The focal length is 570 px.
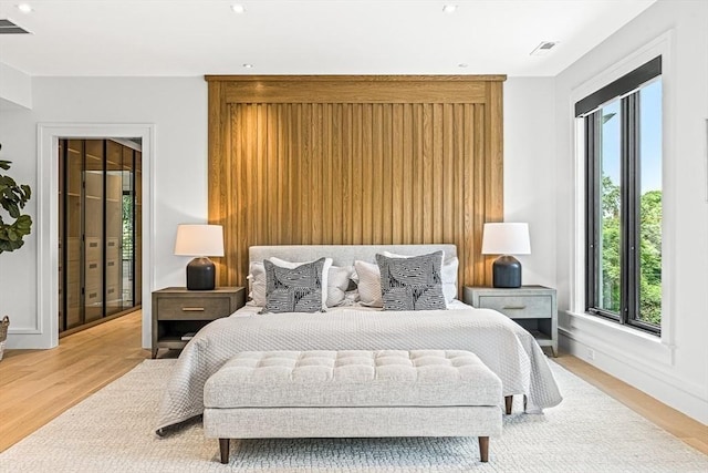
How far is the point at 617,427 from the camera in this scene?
3.19m

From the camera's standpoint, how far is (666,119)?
3.68m

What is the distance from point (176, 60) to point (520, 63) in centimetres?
306

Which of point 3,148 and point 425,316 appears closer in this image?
point 425,316

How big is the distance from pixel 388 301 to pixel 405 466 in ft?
6.25

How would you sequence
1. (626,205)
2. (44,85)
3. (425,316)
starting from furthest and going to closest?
(44,85)
(626,205)
(425,316)

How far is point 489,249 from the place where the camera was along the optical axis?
5125 mm

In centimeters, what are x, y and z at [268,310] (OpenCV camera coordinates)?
(-67, 58, 444)

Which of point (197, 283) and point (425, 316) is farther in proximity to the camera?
point (197, 283)

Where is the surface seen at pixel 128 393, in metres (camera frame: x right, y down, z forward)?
(-1.55, 1.08, 3.92)

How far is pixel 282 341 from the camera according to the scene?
332 cm

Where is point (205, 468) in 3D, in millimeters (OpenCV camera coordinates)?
(-692, 1075, 2652)

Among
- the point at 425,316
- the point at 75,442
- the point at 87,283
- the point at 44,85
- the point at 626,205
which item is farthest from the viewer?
the point at 87,283

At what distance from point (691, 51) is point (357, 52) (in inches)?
96.8

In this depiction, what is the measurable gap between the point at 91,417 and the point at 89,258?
13.9 ft

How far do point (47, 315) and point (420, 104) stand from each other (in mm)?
4145

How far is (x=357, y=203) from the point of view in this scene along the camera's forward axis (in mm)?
5473

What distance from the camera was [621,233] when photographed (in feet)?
14.5

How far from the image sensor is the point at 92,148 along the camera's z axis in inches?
284

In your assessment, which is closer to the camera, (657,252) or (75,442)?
(75,442)

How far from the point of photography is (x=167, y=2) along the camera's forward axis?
3.74m

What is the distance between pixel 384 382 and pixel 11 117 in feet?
15.7

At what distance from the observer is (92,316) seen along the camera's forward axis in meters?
7.23
